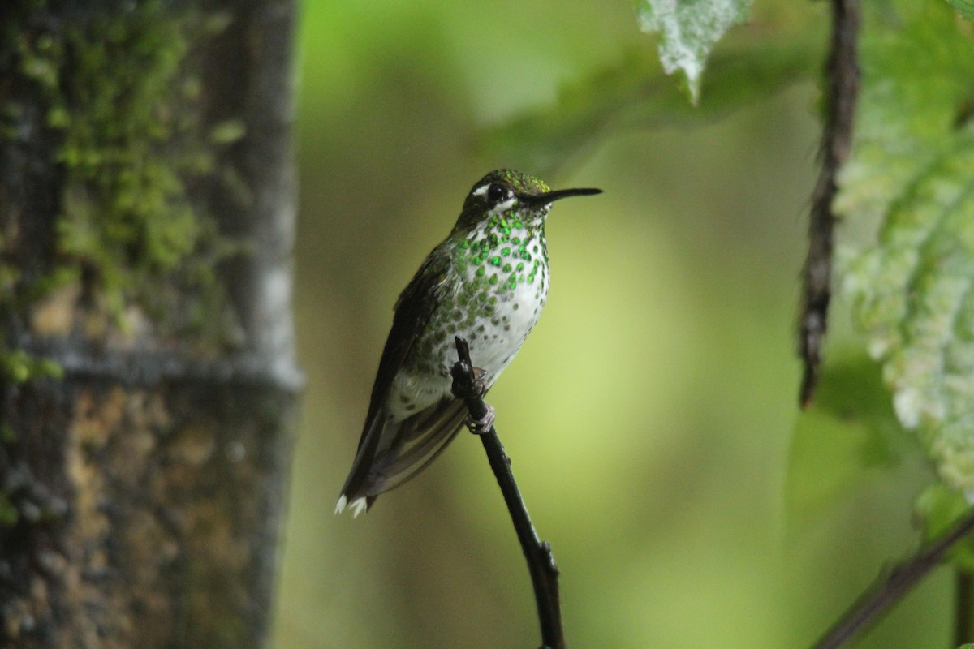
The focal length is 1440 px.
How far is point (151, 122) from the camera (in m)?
0.363
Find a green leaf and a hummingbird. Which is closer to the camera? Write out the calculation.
Green leaf: at (644, 103), depth: about 46.0 cm
Hummingbird: at (443, 310), depth: about 27.2 cm
Depths: 27.2 < 46.0
Closer: hummingbird
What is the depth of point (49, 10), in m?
0.354
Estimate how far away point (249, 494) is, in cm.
37.4
